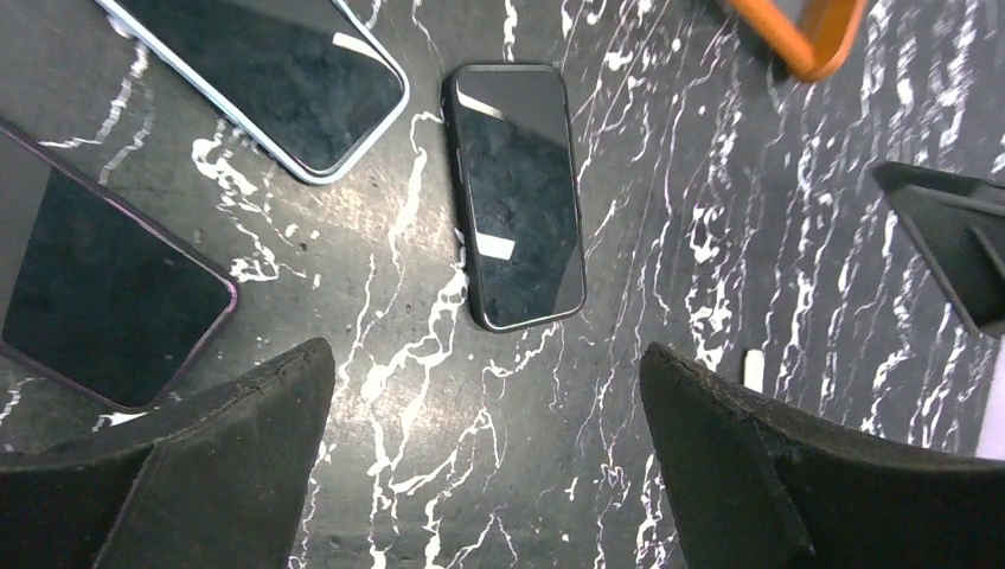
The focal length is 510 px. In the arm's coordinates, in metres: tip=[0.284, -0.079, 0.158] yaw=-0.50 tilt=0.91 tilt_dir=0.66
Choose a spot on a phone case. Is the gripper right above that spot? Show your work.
Phone case: pixel (71, 172)
Going straight down, the gripper lands at: (366, 305)
Gap right in the image ~ -0.123 m
Gap up in the image ~ 0.060 m
Image right, in the arm's axes = (cos(yaw), sin(yaw)) = (cos(-0.50), sin(-0.50)) = (0.878, -0.479)
Image up, in the arm's axes = (-sin(yaw), cos(yaw)) = (0.479, 0.878)
Move = gap right * image right + gap up * image up = -0.123 * (0.878, -0.479) + 0.060 * (0.479, 0.878) = (-0.079, 0.112) m
Goal = tip + move = (0.284, -0.079) + (-0.079, 0.112) = (0.205, 0.033) m
Distance to move = sqrt((-0.079)**2 + 0.112**2) = 0.137 m
Lined up (within 0.02 m)? 0.137 >= 0.02, so no
